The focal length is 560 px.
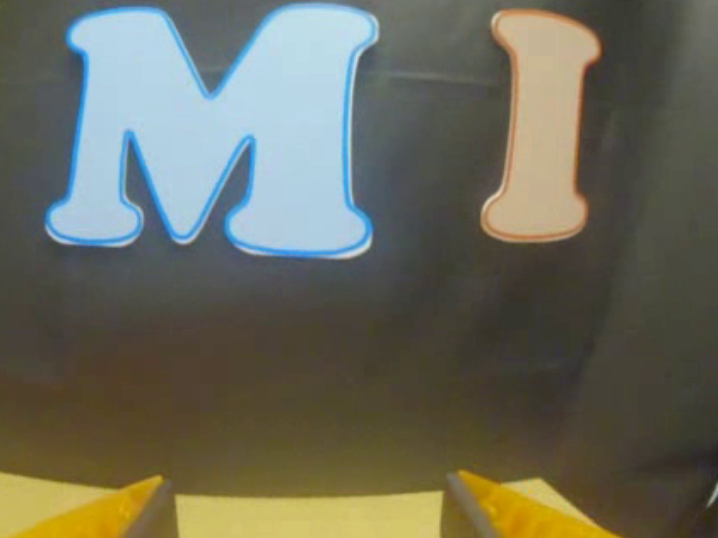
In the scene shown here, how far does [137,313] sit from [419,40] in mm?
444

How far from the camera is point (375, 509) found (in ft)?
1.91

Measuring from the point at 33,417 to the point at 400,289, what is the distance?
1.481 feet

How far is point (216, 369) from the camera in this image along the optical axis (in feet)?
1.83

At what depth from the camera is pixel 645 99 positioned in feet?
1.96

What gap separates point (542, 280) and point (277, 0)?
461 millimetres

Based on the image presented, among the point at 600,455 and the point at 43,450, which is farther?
the point at 600,455

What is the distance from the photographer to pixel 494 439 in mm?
650

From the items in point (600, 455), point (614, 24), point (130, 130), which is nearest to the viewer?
point (130, 130)

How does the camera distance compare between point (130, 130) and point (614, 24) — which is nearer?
point (130, 130)

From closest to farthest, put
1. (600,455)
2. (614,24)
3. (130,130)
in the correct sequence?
(130,130) → (614,24) → (600,455)

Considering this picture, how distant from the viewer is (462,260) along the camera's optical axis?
0.59m

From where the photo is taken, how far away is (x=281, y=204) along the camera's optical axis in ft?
1.75

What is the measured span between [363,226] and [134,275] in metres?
0.24

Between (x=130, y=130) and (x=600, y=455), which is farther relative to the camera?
(x=600, y=455)

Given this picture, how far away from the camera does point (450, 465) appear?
64.6 centimetres

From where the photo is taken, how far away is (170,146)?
19.98 inches

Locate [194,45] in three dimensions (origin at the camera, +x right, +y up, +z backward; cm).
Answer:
(-16.6, 26.1, -50.1)

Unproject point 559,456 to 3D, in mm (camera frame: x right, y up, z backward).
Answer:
(276, -289, -669)

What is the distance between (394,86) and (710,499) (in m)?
0.81

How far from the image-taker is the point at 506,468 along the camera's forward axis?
66.2 cm

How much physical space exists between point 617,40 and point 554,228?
296 millimetres

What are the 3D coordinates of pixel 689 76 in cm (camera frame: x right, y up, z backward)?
(44.9, 28.2, -59.1)
